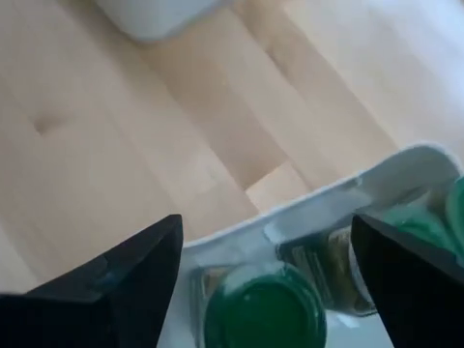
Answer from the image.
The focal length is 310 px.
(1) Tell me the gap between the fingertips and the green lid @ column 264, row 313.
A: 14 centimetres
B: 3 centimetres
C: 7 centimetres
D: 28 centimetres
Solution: B
